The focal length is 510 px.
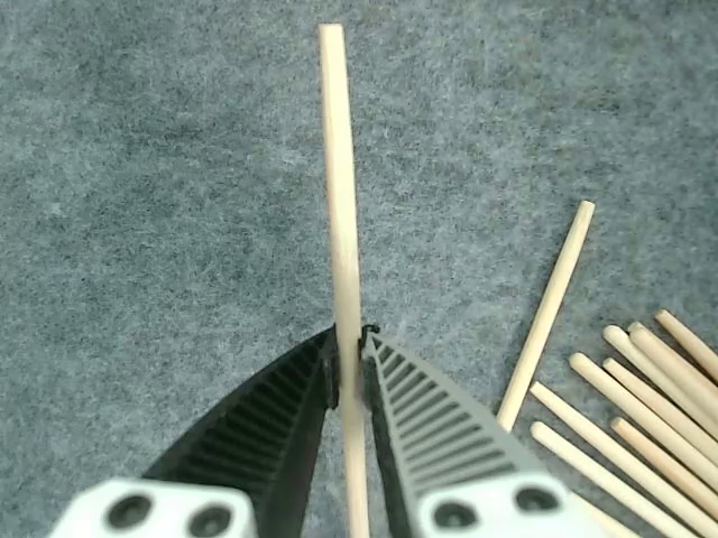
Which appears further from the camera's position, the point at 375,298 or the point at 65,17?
the point at 65,17

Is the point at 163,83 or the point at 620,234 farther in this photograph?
the point at 163,83

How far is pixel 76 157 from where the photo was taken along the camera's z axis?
18.7cm

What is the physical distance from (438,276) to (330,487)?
78 millimetres

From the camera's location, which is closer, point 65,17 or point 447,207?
point 447,207

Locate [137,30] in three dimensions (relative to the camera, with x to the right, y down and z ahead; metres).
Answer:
(-0.082, -0.087, 0.187)

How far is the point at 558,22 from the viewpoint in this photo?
0.555 feet

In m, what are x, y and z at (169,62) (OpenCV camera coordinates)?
(-0.069, -0.075, 0.185)

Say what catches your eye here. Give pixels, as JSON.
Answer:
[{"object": "single wooden chopstick", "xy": [336, 168]}]

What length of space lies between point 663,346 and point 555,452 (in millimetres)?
46

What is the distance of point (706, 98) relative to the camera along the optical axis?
16.2 cm

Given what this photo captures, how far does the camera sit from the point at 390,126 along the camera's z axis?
173mm

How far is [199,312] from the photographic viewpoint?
178 millimetres

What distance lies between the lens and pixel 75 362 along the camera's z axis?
0.599 feet

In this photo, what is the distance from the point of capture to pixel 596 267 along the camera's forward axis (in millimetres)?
163

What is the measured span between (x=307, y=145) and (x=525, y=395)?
111 mm

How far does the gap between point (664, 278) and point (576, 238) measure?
30mm

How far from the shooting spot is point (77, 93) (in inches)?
7.42
